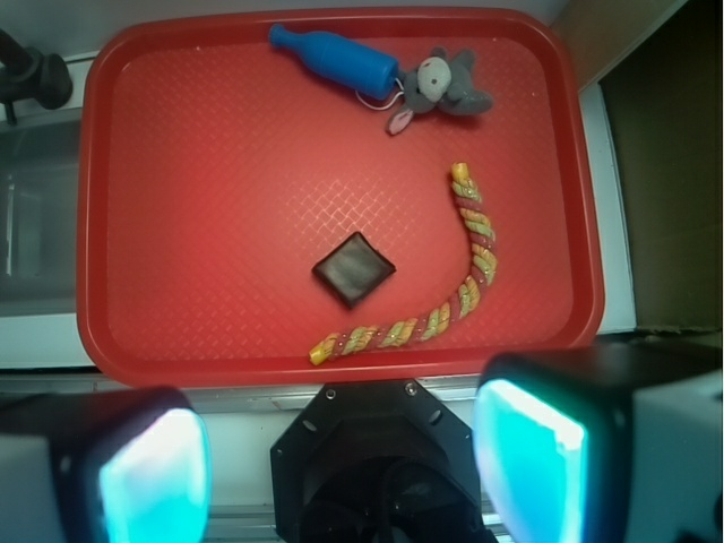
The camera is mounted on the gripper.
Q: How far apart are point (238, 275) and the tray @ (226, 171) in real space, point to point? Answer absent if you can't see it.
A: 8.2 centimeters
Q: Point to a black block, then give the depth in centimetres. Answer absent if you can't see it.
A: (354, 269), 26.5 centimeters
